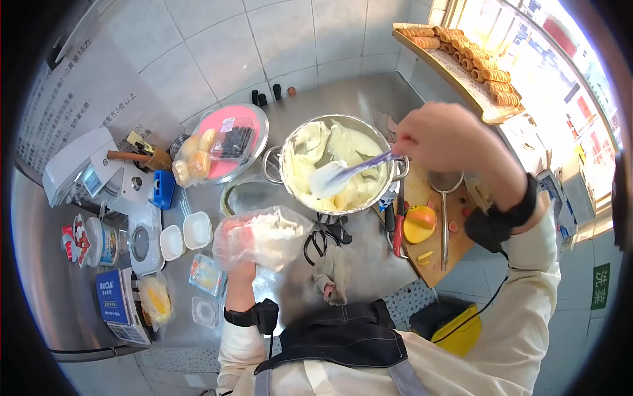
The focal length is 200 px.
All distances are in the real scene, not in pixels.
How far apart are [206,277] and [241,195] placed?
0.937 ft

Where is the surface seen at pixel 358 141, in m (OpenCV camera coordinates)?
(0.097, -0.147, 0.491)

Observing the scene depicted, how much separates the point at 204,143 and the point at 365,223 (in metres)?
0.504

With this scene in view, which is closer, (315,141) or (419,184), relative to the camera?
(315,141)

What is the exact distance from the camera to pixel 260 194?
0.629m

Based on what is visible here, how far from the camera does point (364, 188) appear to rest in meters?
0.525

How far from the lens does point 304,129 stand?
1.443 feet

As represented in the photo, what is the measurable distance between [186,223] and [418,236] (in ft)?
2.321

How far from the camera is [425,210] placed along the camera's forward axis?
1.698 feet

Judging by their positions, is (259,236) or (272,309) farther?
(272,309)

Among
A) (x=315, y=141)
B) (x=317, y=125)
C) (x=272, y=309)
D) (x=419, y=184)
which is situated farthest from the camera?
(x=419, y=184)

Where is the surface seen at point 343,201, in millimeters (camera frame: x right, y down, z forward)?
(58, 4, 502)

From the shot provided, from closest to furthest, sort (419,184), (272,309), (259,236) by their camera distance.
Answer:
(259,236)
(272,309)
(419,184)

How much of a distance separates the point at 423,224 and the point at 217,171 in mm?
597

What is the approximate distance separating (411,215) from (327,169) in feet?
1.050

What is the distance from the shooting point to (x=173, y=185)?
62.9 cm

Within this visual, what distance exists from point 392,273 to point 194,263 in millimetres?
596

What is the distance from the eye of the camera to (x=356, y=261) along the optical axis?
0.541 metres

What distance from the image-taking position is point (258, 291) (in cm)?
52.6

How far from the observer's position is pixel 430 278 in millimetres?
491

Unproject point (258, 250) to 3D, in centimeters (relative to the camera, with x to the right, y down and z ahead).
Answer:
(-8.1, 6.6, 25.2)

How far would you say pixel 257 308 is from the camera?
297 mm

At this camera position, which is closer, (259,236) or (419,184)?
(259,236)
